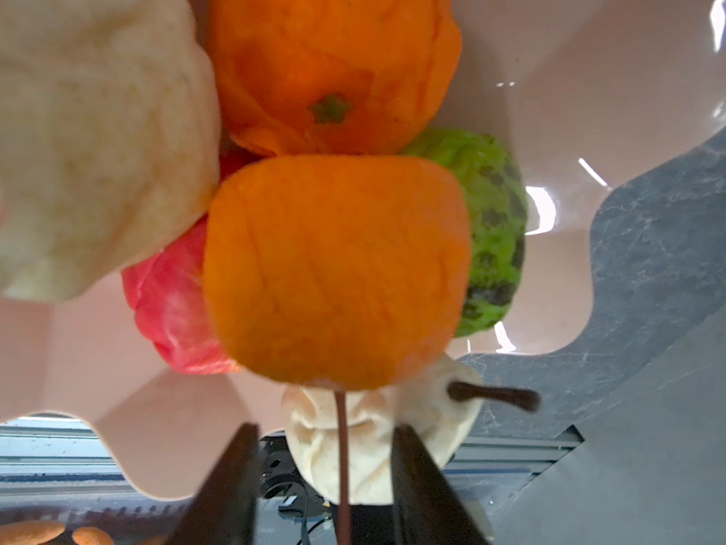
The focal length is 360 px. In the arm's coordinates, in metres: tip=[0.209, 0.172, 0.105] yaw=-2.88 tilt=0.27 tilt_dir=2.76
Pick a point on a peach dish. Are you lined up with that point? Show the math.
Peach dish: at (646, 47)
Where the gripper would land: (322, 433)
Error right in the image: about 0.106 m
Error up in the image: about 0.075 m
Image right, in the arm's axes = (cos(yaw), sin(yaw)) = (cos(-2.88), sin(-2.88)) = (-0.966, -0.259)
Image up, in the arm's axes = (-sin(yaw), cos(yaw)) = (0.259, -0.966)
Move = error right * image right + error up * image up = 0.106 * (-0.966, -0.259) + 0.075 * (0.259, -0.966) = (-0.083, -0.100) m
Target = tip + move = (0.209, 0.172) + (-0.083, -0.100) = (0.126, 0.072) m
Length of the move = sqrt((-0.083)^2 + (-0.100)^2) = 0.130 m
Lined up (within 0.02 m)? 0.130 >= 0.02, so no
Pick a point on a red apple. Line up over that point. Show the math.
Red apple: at (172, 301)
Where the gripper would land: (322, 433)
Error right in the image: about -0.033 m
Error up in the image: about 0.029 m
Image right, in the arm's axes = (cos(yaw), sin(yaw)) = (cos(-2.88), sin(-2.88)) = (-0.966, -0.259)
Image up, in the arm's axes = (-sin(yaw), cos(yaw)) = (0.259, -0.966)
Move = error right * image right + error up * image up = -0.033 * (-0.966, -0.259) + 0.029 * (0.259, -0.966) = (0.039, -0.019) m
Target = tip + move = (0.209, 0.172) + (0.039, -0.019) = (0.248, 0.153) m
Length of the move = sqrt(0.039^2 + (-0.019)^2) = 0.043 m
Lined up before moving (within 0.02 m)? 0.043 >= 0.02, so no
